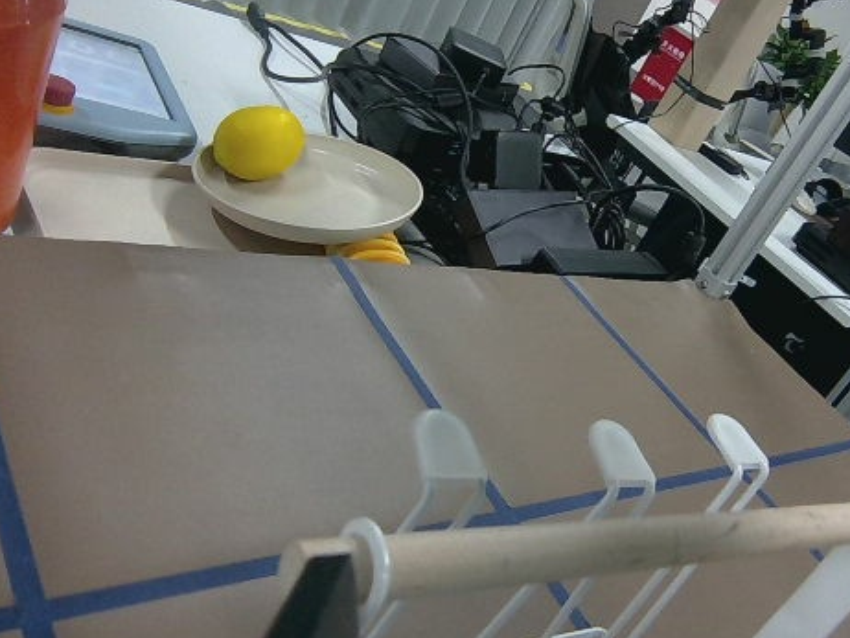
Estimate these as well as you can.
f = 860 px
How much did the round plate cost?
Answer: I can't tell what the plate cost from a photo.
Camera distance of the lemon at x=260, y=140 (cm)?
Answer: 75.0
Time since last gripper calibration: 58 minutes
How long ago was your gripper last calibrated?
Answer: 58 minutes ago
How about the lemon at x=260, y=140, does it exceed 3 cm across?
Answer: yes
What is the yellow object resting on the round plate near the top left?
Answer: A lemon
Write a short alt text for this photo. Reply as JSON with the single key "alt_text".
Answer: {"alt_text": "A cluttered workspace with a brown tabletop marked with blue lines, a wooden rod with white hooked pieces in front, and a plate and tangled black cables behind."}
